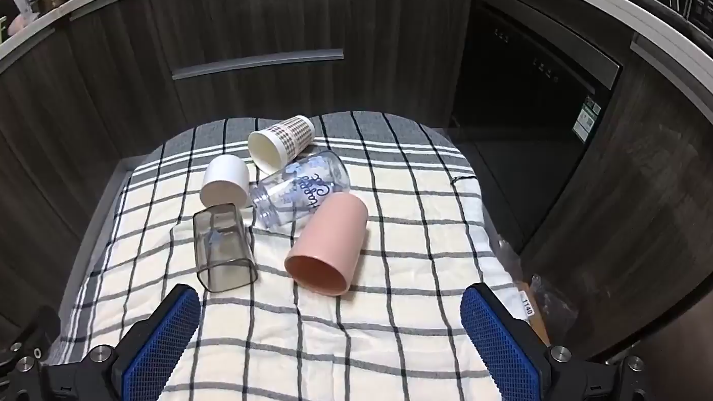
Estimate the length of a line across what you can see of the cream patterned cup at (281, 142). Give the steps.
Physical size: about 11.1 cm
Opposite edges: (252, 159), (313, 124)
Size in the image = sqrt((313 - 252)^2 + (159 - 124)^2) = 70 px
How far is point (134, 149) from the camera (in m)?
1.128
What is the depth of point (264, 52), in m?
0.917
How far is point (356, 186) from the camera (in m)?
0.460
